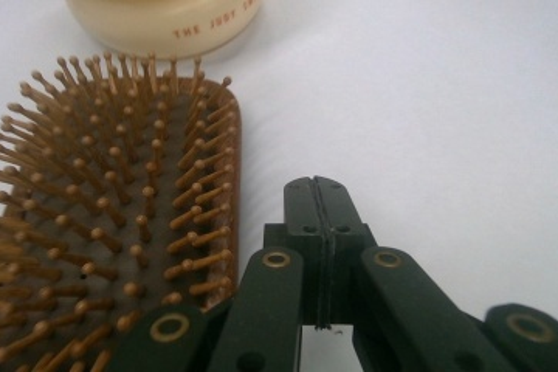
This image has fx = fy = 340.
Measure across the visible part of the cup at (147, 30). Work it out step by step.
True size ~ 7.8 cm
Opposite edges: (86, 30), (242, 30)
Size in the image = 242 - 86 = 156 px
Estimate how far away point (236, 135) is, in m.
0.118
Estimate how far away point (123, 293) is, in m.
0.086
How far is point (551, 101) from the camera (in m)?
0.163
